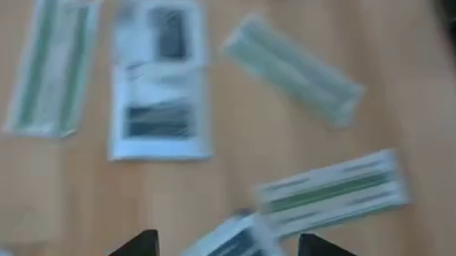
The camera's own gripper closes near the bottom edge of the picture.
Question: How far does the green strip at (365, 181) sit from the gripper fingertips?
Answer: Around 15 cm to the green strip at (365, 181).

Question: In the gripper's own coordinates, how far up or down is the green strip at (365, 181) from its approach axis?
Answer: Shift 2 cm down.

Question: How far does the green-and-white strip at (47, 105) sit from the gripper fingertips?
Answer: Around 14 cm to the green-and-white strip at (47, 105).

